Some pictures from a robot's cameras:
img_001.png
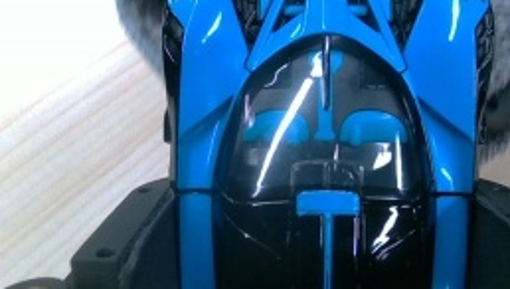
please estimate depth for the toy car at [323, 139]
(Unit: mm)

76mm.

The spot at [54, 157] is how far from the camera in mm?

199mm.

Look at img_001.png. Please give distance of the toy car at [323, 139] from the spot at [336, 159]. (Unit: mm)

4mm.

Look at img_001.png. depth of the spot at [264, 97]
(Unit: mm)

80mm.

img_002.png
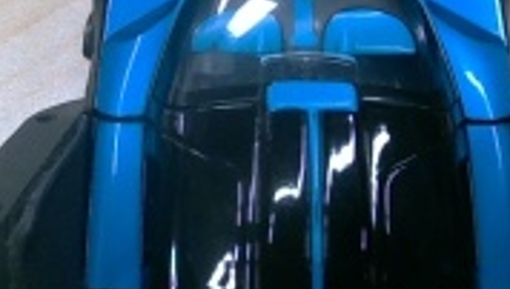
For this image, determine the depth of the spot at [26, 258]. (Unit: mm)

64mm.

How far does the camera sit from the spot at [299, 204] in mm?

74mm.

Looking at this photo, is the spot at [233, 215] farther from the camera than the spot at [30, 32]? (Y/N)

N.

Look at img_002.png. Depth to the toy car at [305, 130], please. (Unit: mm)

76mm.

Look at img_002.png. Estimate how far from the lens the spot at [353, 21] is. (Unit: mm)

82mm.

